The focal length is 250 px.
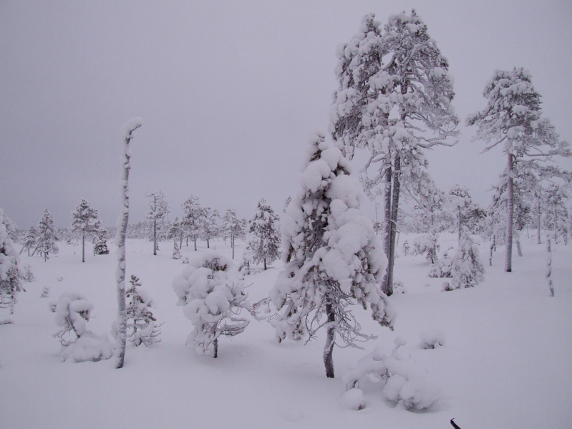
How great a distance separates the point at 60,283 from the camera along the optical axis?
29.7 m

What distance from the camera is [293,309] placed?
529cm

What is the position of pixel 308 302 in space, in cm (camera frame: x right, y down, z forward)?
(43, 172, 495)

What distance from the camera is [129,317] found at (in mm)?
6602

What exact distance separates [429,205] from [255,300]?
1312cm

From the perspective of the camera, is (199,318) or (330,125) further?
(330,125)

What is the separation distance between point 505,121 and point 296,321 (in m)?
17.2

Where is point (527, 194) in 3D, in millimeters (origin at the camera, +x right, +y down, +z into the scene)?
(16021, -1331, 16797)

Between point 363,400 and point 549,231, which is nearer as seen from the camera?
point 363,400

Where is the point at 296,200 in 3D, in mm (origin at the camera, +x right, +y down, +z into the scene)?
(218, -291, 5133)

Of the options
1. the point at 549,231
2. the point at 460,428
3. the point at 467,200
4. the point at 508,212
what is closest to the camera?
the point at 460,428

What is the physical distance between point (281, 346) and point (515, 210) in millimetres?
24064

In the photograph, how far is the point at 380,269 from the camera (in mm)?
4918

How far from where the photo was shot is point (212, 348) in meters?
6.37

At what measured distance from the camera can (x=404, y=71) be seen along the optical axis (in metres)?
11.3

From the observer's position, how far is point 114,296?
23.6 metres

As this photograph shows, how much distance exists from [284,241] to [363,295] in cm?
186

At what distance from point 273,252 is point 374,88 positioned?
28.1 meters

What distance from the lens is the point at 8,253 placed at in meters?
11.5

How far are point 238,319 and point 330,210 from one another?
3482mm

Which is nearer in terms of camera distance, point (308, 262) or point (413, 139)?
point (308, 262)

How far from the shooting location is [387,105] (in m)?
10.2

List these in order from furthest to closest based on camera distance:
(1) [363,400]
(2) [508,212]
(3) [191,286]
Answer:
(2) [508,212] > (3) [191,286] > (1) [363,400]
